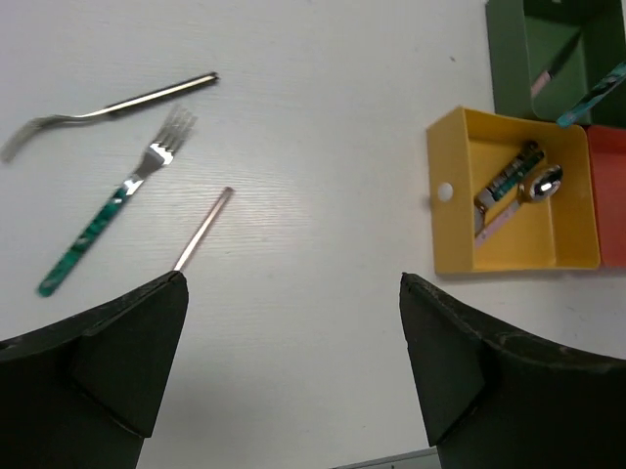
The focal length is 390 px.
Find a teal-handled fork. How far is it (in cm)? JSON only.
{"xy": [159, 153], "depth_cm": 37.8}
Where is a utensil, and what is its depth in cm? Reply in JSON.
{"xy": [118, 109], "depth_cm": 36.6}
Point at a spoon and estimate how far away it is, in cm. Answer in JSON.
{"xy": [542, 183], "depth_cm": 49.4}
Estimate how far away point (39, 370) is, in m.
0.068
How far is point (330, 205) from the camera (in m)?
0.429
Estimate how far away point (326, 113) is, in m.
0.440
